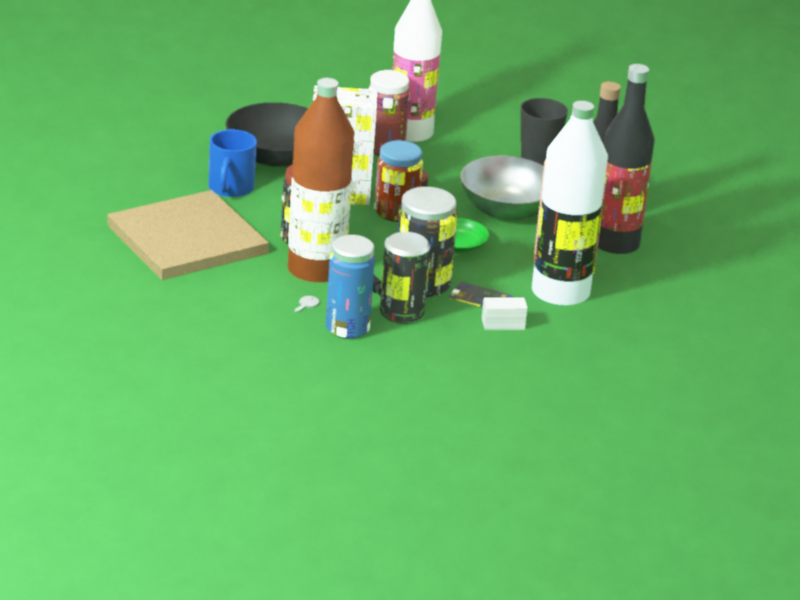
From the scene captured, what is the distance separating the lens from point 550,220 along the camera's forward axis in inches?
143.75

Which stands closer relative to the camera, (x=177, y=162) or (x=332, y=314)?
(x=332, y=314)

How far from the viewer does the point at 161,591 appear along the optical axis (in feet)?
10.043

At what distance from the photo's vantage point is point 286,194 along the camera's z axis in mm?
3759

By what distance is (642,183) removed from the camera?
3.798 metres

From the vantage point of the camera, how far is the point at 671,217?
396.5 centimetres

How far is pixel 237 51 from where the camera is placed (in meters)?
4.369

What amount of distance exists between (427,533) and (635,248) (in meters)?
0.831

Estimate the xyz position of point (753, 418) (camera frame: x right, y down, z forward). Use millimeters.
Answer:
(496, 166, 3484)

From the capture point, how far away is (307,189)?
3639 millimetres

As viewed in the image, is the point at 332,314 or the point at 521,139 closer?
the point at 332,314

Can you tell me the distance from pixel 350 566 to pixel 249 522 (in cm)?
15.4

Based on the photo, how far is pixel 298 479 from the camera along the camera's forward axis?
3283 millimetres

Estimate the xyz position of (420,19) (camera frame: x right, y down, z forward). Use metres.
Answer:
(0.033, -0.454, 4.024)

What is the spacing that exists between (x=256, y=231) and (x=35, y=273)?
0.346 metres

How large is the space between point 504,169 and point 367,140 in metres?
0.253

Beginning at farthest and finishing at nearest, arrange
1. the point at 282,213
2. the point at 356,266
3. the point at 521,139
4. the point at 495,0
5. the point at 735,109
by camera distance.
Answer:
the point at 495,0
the point at 735,109
the point at 521,139
the point at 282,213
the point at 356,266
